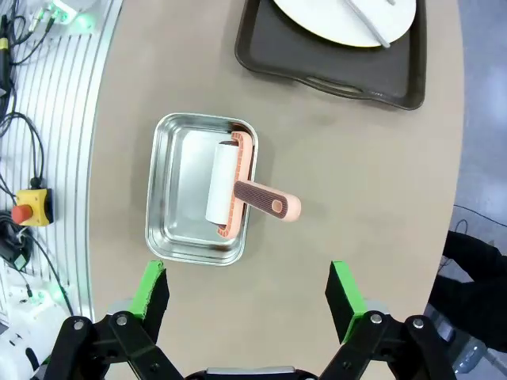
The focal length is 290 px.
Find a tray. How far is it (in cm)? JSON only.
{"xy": [273, 45], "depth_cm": 37.0}
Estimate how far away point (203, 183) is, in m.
0.396
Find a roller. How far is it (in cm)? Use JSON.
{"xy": [231, 189], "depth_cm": 34.7}
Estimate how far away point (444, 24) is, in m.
0.372
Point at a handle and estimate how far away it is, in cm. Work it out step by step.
Pixel: (275, 202)
Opposite edges: (263, 210), (271, 187)
Span in the image = √((271 - 263)² + (210 - 187)²) = 24 px
True span ≈ 2.3 cm
Distance from the camera = focal length · true span / span in the image = 290 · 2.3 / 24 = 27.8 cm
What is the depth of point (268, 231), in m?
0.409
